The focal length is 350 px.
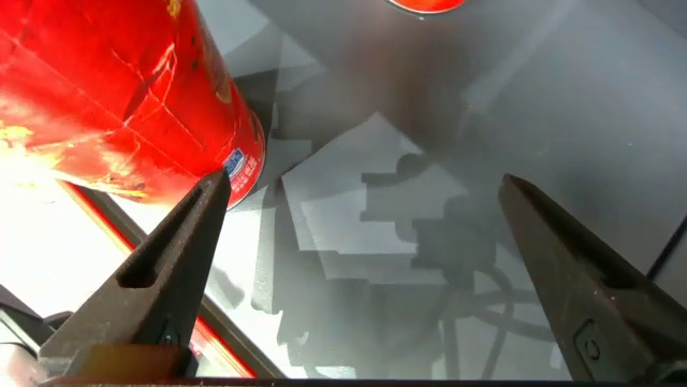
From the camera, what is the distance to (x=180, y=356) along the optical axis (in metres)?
0.062

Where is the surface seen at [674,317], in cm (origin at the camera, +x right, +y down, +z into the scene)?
(6.5, 2.5, 6.8)

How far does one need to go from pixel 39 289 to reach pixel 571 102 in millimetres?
314

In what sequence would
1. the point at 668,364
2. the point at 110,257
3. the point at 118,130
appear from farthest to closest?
the point at 110,257 → the point at 118,130 → the point at 668,364

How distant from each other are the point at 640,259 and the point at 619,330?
0.169m

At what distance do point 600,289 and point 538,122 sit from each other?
0.532 ft

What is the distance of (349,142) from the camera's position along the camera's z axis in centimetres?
19.7

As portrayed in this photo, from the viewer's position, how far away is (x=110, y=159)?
0.296 ft

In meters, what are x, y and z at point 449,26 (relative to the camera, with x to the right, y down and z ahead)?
(0.068, -0.105, 0.222)

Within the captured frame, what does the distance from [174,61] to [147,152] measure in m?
0.026

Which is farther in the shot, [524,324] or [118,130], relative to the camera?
[524,324]

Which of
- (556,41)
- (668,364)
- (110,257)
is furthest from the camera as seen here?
(556,41)

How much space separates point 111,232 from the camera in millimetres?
177

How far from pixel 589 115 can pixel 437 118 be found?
3.84 inches

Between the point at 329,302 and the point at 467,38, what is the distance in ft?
0.593

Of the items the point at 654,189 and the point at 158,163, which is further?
the point at 654,189

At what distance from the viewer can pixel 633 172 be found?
0.207 m

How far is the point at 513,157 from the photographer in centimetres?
20.4

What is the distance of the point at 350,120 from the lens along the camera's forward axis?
0.201m

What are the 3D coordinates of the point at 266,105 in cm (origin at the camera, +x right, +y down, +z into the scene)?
(-4.3, -4.9, 20.0)

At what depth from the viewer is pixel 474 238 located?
7.46 inches

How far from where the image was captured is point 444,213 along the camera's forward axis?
0.192m

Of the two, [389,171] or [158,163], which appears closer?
[158,163]
